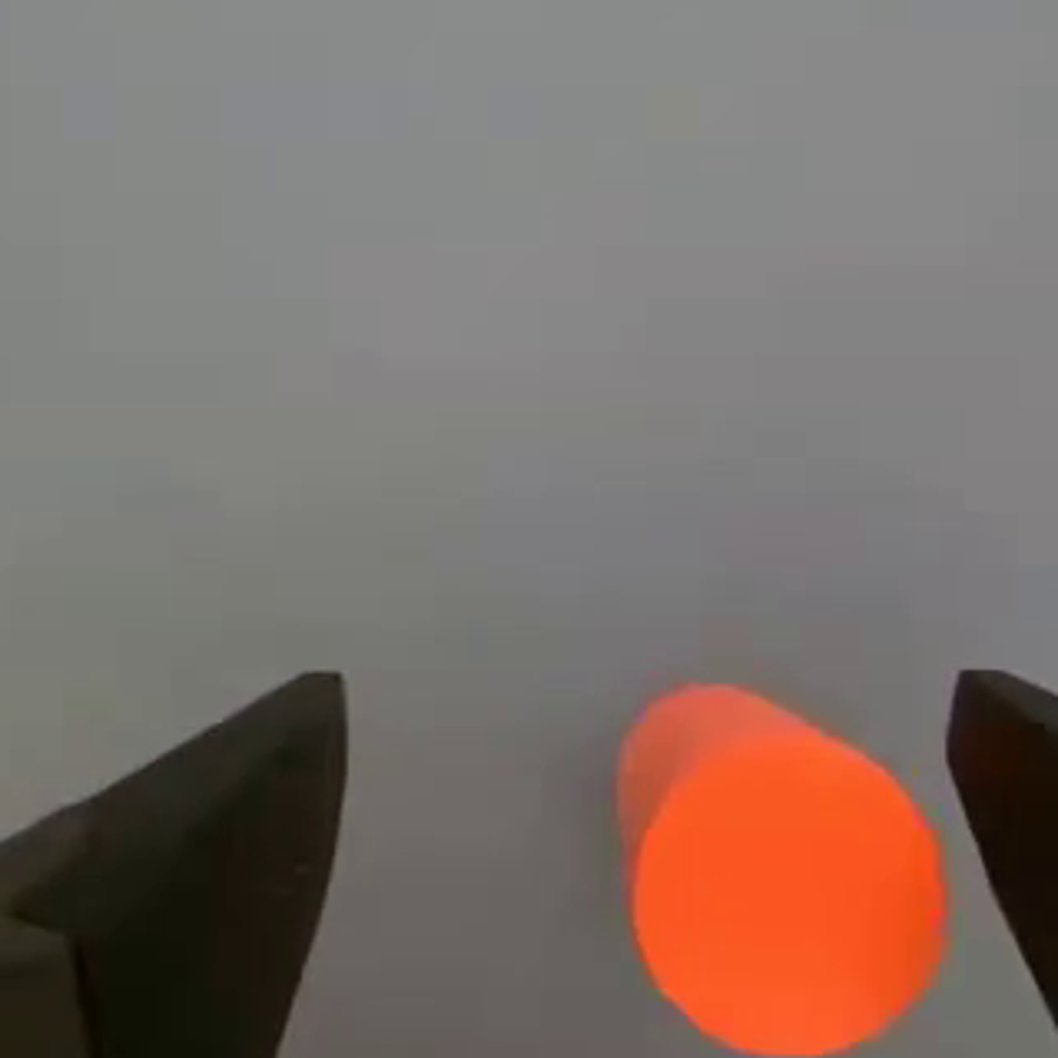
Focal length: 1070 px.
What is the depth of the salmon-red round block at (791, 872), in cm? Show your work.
Actual size ≈ 2.8 cm
Edge pixels: (625, 872), (943, 872)
Apparent size = 943 - 625 = 318 px
Depth = focal length * actual size / apparent size = 1070 * 2.8 / 318 = 9.4 cm
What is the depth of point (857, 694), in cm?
15.4
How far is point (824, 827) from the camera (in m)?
0.091
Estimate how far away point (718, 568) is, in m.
0.156
